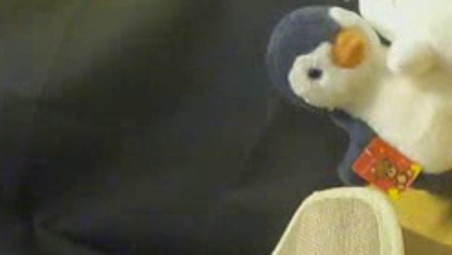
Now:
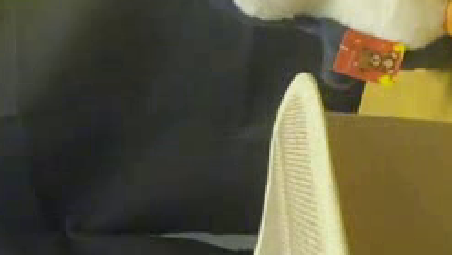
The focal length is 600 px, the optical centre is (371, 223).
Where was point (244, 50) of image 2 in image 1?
[264, 119]
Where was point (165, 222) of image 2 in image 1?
[130, 250]
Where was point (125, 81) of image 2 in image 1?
[145, 106]
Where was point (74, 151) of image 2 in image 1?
[70, 153]
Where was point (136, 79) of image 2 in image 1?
[156, 108]
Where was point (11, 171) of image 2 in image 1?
[4, 150]
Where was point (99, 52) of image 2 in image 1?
[134, 71]
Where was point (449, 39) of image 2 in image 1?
out of view
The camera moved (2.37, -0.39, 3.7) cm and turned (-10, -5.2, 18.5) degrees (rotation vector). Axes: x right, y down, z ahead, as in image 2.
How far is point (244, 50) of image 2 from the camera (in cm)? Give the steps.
In image 1: (264, 119)
Lens distortion: too large to triangulate
Depth by eye ≈ 82.9 cm
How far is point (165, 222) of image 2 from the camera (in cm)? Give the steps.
In image 1: (130, 250)
Lens distortion: too large to triangulate
Depth by eye ≈ 107.0 cm
